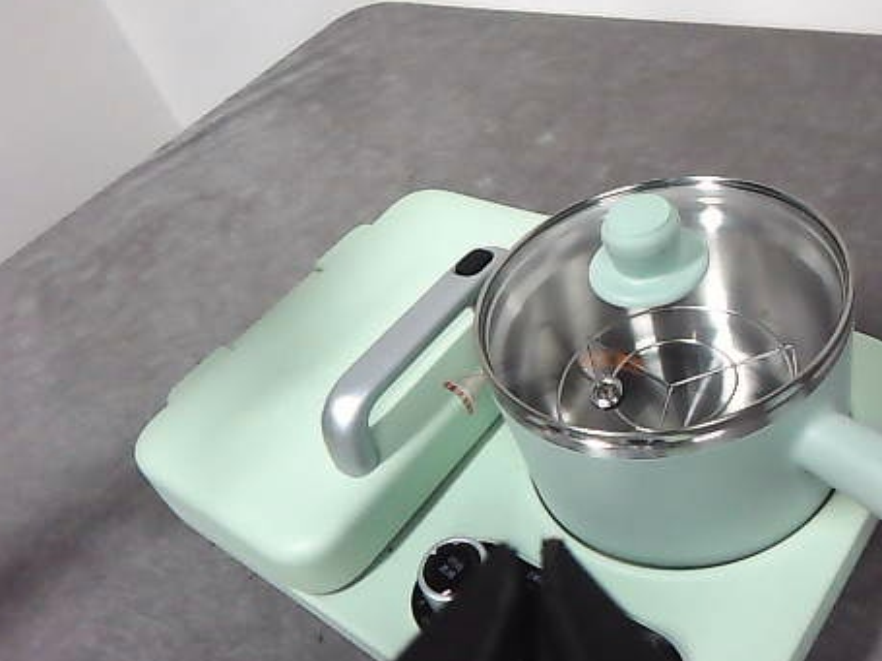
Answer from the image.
Identify whether the handle located at (357, 392) is left or right of the gripper in the image. -> I'd say left.
With 0.57 m more along my pointing direction, would I still be short of the handle located at (357, 392)? -> No
